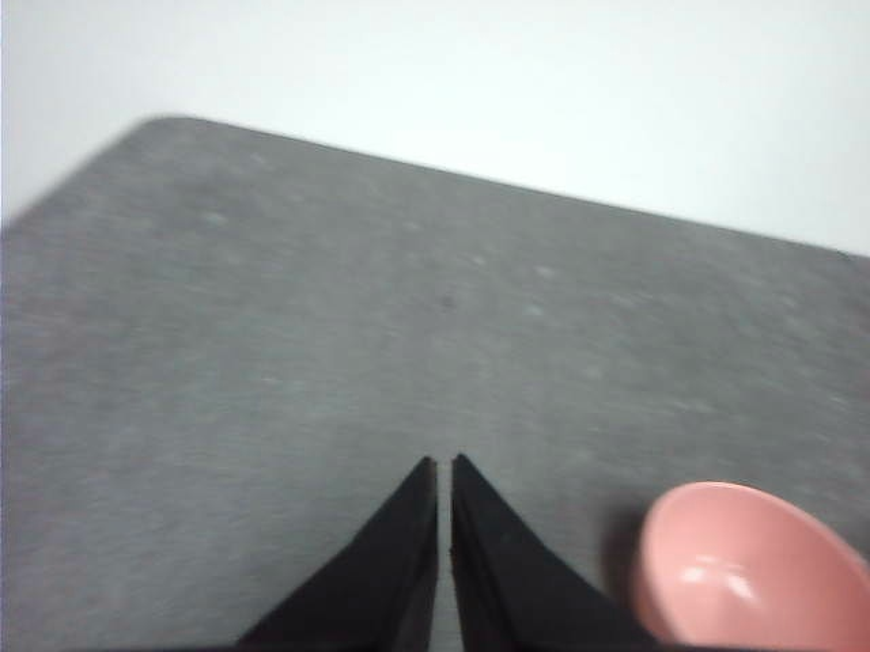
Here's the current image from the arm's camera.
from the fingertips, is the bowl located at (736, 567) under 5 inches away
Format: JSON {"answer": false}
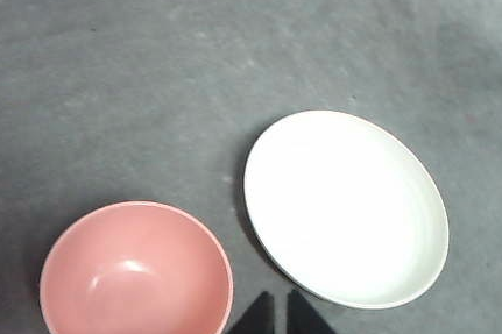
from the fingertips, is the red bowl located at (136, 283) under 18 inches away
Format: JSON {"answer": true}
